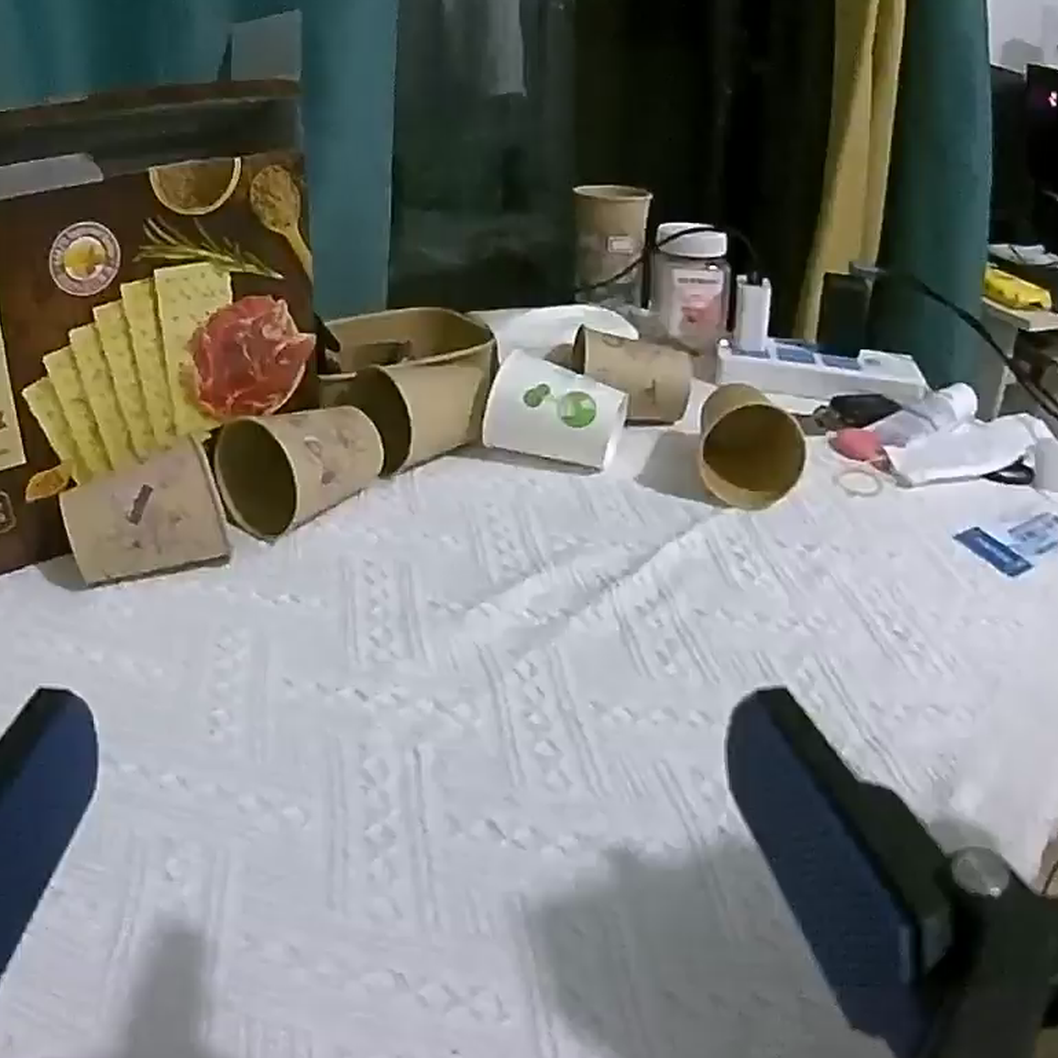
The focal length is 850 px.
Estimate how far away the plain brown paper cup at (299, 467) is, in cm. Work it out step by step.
Physical size ≈ 6.3 cm
Opposite edges: (293, 413), (306, 521)
Apparent size = √((306 - 293)² + (521 - 413)²) = 109 px
Distance from the camera = focal length · physical size / apparent size = 850 · 6.3 / 109 = 49.1 cm
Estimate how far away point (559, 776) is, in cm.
33.0
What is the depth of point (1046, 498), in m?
0.504
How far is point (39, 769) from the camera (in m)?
0.088
